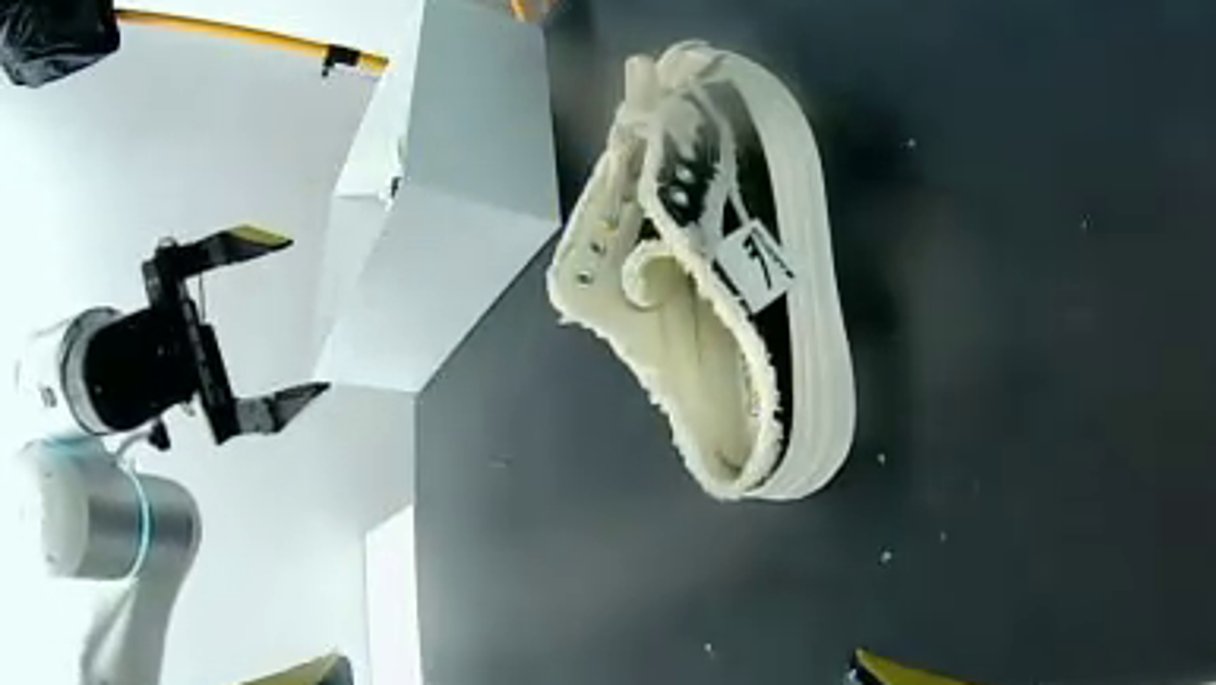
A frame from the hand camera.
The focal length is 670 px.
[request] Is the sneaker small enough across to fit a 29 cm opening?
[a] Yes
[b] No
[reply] a
